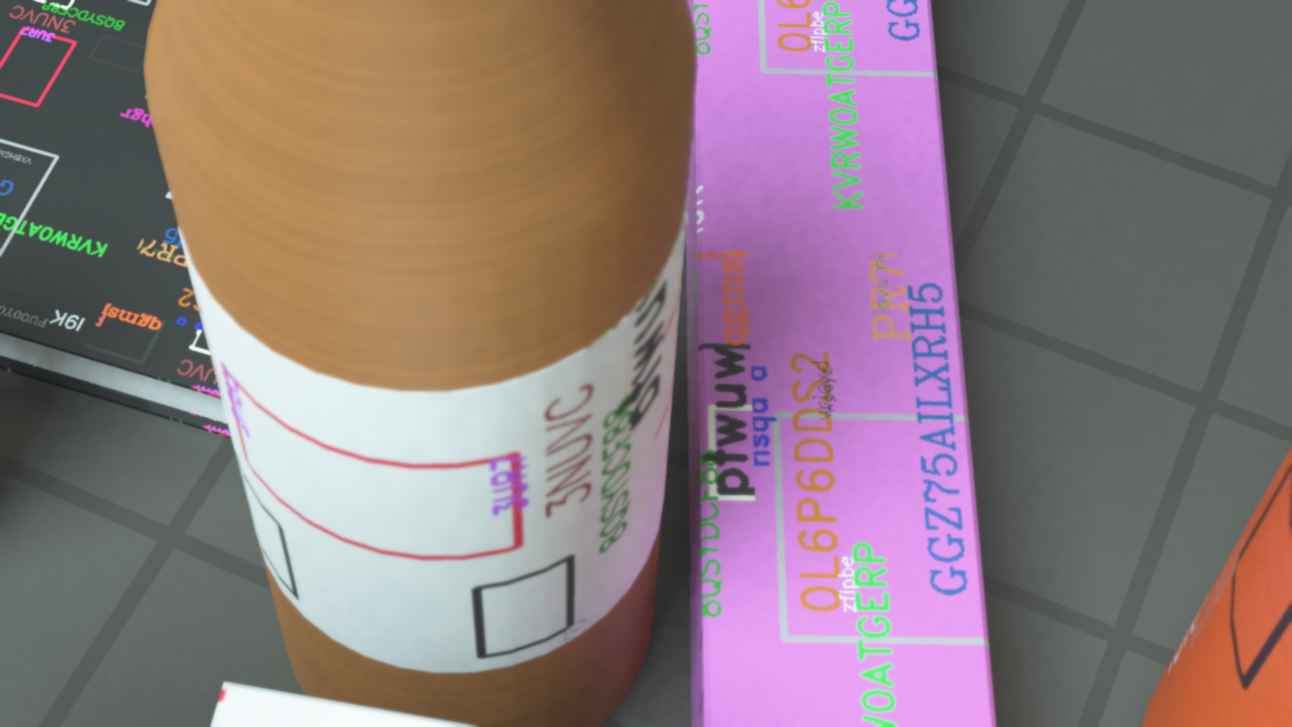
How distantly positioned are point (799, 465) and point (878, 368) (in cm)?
2.2

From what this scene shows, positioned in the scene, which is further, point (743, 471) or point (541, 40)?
point (743, 471)

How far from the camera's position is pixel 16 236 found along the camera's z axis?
37.5 cm

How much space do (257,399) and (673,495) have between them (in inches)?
4.78

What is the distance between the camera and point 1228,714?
0.290m

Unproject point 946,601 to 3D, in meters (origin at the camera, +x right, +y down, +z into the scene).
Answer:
(0.044, 0.035, 0.320)

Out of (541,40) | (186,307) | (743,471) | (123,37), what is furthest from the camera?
(123,37)

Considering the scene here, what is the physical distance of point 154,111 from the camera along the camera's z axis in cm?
23.2

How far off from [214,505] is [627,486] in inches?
4.13

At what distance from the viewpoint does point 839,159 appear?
36.3 centimetres

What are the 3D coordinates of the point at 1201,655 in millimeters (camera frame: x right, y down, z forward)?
(77, 40, 304)

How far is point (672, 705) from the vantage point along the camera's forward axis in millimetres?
348

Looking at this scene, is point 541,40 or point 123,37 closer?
point 541,40

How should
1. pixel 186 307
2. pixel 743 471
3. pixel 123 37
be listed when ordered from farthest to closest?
pixel 123 37 → pixel 186 307 → pixel 743 471

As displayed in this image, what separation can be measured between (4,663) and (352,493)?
111mm

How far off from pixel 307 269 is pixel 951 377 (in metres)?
0.142

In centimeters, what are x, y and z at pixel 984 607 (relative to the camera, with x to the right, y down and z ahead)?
(4.9, 3.6, 32.1)

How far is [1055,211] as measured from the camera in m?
0.402

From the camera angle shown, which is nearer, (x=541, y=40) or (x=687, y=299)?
(x=541, y=40)

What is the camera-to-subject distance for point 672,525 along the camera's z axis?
1.197 feet

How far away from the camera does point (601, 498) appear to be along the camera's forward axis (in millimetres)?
280

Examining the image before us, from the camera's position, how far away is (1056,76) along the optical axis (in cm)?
41.9

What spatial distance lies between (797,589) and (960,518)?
2.8 centimetres
